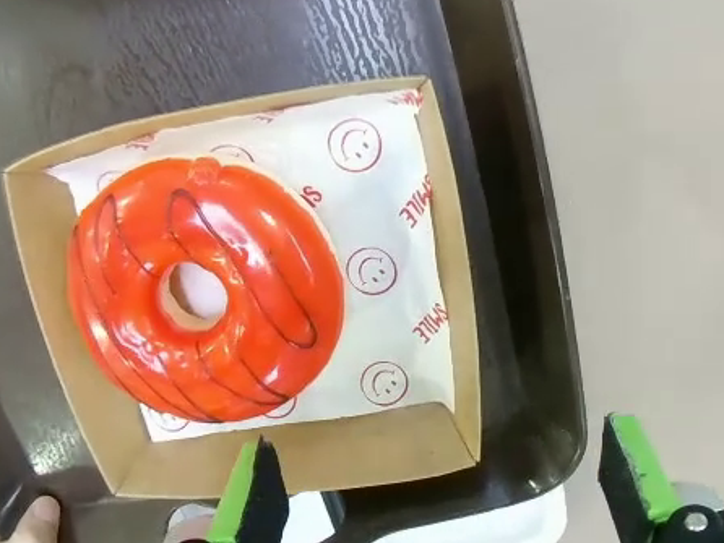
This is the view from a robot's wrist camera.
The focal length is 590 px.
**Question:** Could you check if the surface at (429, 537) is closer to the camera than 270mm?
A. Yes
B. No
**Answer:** B.

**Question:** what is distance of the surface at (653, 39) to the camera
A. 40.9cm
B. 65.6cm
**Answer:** A.

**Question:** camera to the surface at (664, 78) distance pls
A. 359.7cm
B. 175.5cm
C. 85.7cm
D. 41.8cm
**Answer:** D.

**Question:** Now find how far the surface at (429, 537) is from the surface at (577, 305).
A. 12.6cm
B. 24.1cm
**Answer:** B.

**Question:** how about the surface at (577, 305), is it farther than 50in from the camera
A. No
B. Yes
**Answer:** A.

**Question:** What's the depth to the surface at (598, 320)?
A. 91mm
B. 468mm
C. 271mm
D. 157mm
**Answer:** B.

